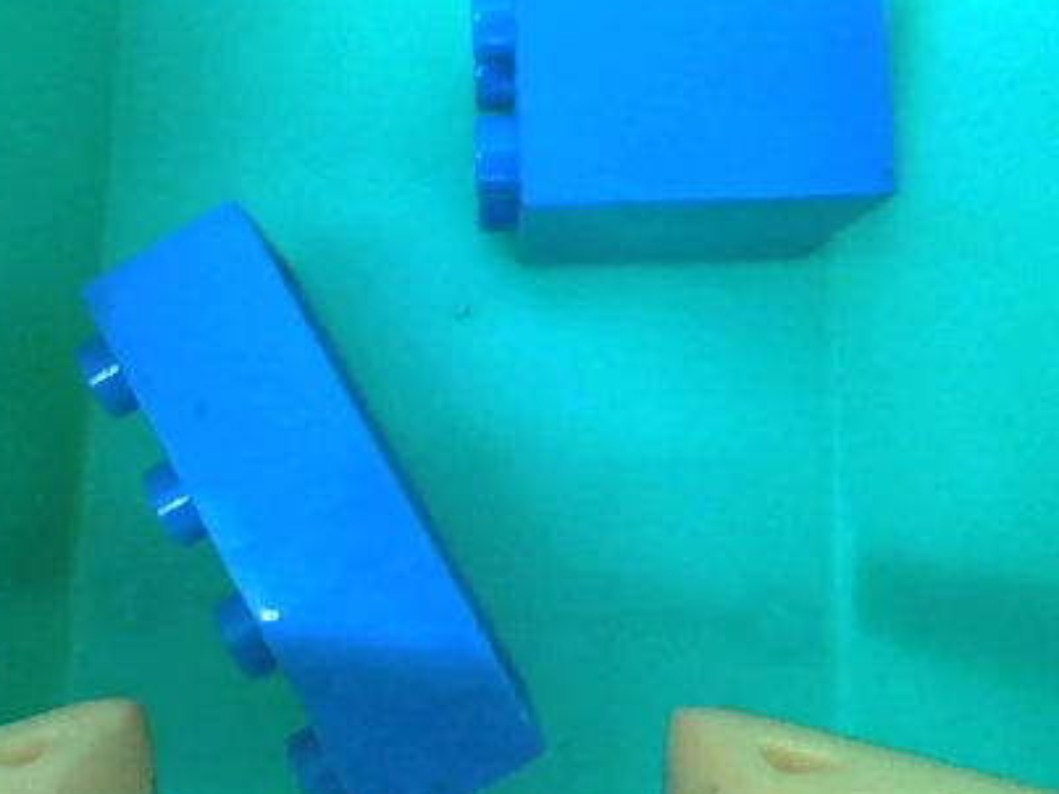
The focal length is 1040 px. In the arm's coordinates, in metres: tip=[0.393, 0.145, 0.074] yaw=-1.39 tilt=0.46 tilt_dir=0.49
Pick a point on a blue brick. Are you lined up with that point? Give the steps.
Blue brick: at (353, 603)
Spot straight below the gripper: (447, 723)
Error right in the image ~ -0.009 m
Error up in the image ~ 0.012 m
Image right, in the arm's axes = (cos(yaw), sin(yaw)) = (cos(-1.39), sin(-1.39)) = (0.180, -0.984)
Image up, in the arm's axes = (-sin(yaw), cos(yaw)) = (0.984, 0.180)
Move = error right * image right + error up * image up = -0.009 * (0.180, -0.984) + 0.012 * (0.984, 0.180) = (0.010, 0.011) m
New position = tip + move = (0.393, 0.145) + (0.010, 0.011) = (0.403, 0.156) m
Length of the move = sqrt(0.010**2 + 0.011**2) = 0.015 m
Lined up (within 0.02 m)? 0.015 < 0.02, so yes
